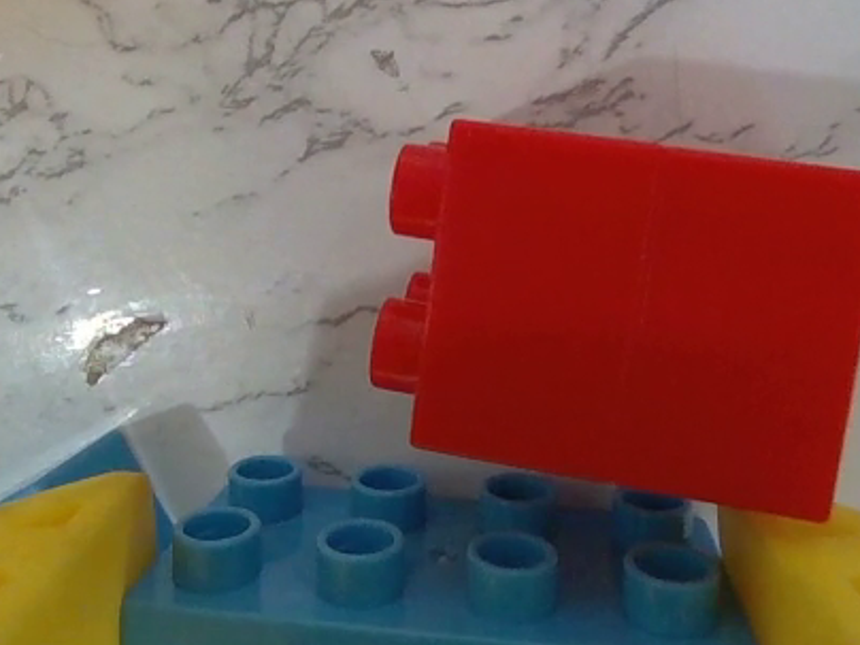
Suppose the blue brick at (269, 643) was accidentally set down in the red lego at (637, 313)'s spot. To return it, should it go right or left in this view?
left

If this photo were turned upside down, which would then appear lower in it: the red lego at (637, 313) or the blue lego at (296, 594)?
the red lego

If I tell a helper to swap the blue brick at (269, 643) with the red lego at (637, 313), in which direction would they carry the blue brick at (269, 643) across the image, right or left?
right

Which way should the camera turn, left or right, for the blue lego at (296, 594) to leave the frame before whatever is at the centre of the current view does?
right

